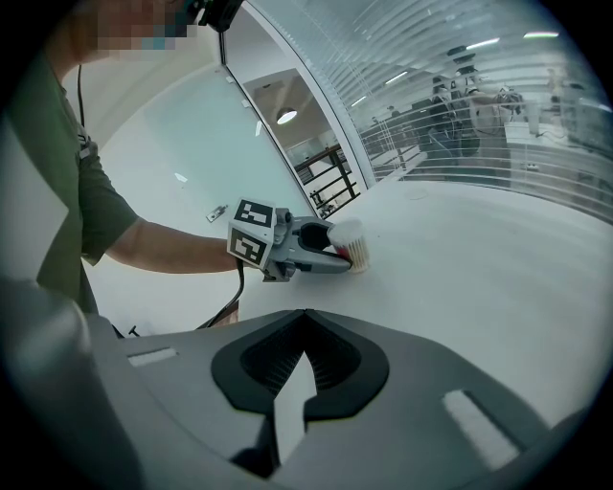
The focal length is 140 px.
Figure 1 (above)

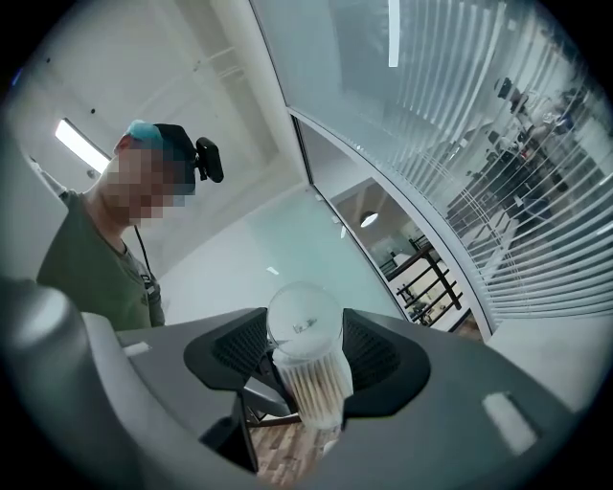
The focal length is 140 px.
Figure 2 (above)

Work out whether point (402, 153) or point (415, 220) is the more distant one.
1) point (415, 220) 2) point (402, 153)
1)

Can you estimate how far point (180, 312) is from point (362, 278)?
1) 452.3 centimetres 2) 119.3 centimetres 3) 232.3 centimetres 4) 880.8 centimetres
3)

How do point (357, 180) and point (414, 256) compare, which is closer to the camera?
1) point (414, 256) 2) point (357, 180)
1)

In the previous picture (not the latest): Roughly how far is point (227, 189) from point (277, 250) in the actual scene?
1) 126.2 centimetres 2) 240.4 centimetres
1)

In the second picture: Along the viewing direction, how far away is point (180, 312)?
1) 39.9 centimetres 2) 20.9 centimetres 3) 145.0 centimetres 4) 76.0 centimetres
3)

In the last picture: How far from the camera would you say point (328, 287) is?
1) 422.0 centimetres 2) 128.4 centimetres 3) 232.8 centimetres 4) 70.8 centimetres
2)

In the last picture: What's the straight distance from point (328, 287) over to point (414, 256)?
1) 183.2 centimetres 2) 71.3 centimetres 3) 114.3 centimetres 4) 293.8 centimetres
3)

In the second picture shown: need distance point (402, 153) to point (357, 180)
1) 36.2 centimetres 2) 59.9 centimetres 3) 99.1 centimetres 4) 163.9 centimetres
4)

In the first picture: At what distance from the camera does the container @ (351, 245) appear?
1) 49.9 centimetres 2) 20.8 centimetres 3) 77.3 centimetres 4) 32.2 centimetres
2)

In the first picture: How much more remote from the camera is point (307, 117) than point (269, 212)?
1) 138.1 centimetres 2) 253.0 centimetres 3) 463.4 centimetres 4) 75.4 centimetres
2)

